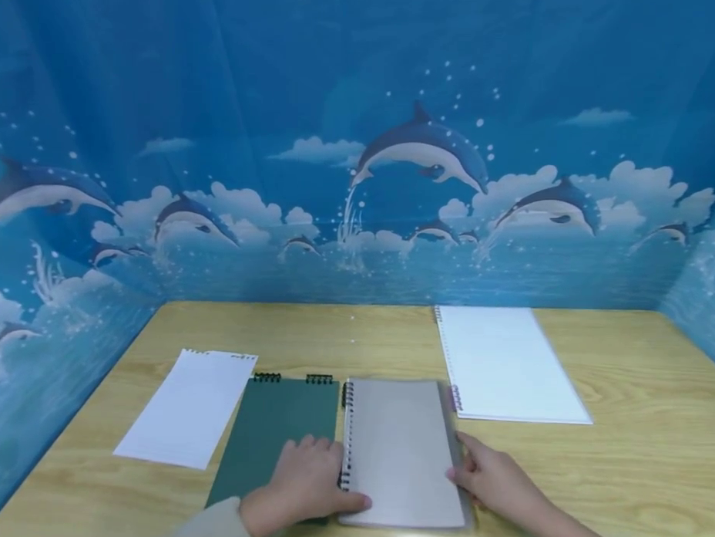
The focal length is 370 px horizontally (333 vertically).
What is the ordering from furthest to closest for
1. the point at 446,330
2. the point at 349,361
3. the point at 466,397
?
the point at 446,330 > the point at 349,361 > the point at 466,397

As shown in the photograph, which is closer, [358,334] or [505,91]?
[505,91]

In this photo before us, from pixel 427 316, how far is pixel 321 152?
0.398 metres

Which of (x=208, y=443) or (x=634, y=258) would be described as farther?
(x=634, y=258)

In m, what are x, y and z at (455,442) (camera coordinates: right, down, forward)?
(0.129, 0.254, 0.490)

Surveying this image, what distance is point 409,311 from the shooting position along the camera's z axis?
2.410 ft

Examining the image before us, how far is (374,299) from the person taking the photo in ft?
2.490

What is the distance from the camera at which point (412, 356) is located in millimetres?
630

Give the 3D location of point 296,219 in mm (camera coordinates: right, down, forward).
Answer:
(-100, -89, 596)

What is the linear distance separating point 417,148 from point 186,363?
21.33 inches

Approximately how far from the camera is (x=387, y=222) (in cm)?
59.8

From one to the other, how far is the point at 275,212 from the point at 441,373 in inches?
15.48

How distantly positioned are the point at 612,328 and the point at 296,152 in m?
0.652

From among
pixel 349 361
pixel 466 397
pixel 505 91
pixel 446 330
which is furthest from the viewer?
pixel 446 330

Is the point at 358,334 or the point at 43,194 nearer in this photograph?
the point at 43,194

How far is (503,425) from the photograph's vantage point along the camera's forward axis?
0.517 metres

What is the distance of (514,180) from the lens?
21.50 inches

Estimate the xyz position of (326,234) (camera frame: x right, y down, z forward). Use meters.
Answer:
(-0.053, -0.064, 0.622)

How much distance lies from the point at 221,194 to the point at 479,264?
1.507 feet

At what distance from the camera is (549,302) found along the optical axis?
0.733m

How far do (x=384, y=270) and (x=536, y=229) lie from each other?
0.259 metres

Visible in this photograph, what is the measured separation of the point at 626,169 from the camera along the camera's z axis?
0.536 metres

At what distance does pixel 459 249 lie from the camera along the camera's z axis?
2.087 feet
